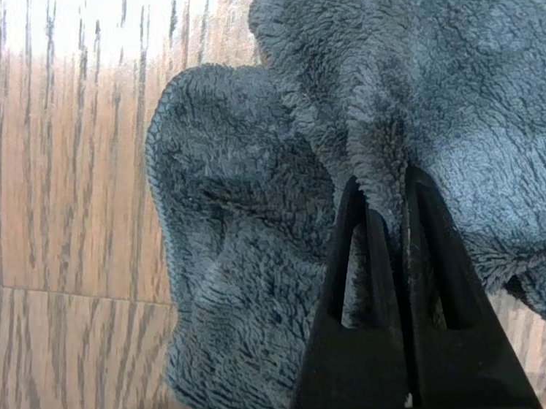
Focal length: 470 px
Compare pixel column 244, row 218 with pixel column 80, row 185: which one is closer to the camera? Pretty sure it's pixel column 244, row 218.
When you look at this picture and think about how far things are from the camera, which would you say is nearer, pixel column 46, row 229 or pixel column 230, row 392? It's pixel column 230, row 392.
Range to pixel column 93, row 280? Depth: 18.0 cm.
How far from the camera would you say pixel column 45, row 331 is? Looks like 18.6 cm.
